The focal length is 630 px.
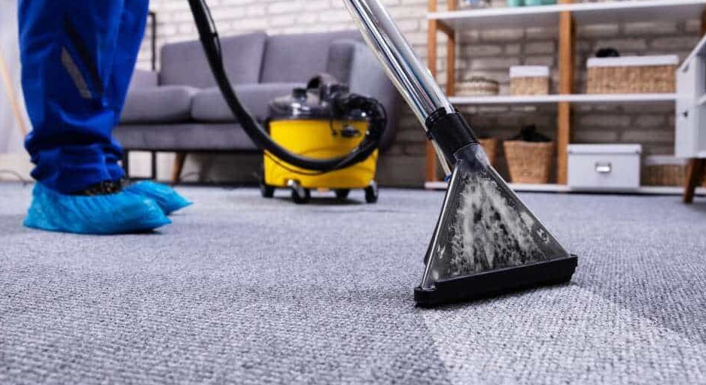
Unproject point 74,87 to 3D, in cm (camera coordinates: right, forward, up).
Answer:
(-47, 106, 18)

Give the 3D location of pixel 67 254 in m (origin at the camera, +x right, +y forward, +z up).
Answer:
(-0.40, 0.87, -0.09)

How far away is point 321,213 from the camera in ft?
5.34

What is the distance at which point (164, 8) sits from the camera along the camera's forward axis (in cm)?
395

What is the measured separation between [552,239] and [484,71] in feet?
8.85

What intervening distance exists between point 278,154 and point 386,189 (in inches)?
54.3

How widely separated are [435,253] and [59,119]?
29.8 inches

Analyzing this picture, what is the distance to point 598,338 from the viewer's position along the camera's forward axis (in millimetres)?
484

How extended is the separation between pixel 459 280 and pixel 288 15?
333 cm

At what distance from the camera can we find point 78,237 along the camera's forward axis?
1.03 m

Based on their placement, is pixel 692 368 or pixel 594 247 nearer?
pixel 692 368

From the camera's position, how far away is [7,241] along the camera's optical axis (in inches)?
38.9

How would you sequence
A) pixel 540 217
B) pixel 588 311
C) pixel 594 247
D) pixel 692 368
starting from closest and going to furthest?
pixel 692 368
pixel 588 311
pixel 594 247
pixel 540 217

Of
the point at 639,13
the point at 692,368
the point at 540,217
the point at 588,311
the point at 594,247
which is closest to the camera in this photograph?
the point at 692,368

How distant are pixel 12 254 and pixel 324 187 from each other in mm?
1172

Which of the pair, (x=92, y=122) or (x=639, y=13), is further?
(x=639, y=13)

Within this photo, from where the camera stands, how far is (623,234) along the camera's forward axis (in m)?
1.19

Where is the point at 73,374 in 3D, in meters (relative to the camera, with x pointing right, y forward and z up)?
(-0.18, 0.40, -0.12)

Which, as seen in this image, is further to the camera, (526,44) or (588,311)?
(526,44)

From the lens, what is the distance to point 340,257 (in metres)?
0.88

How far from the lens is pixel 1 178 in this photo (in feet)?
13.2

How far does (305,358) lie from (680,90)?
2.08 meters

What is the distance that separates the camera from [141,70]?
3.51 m
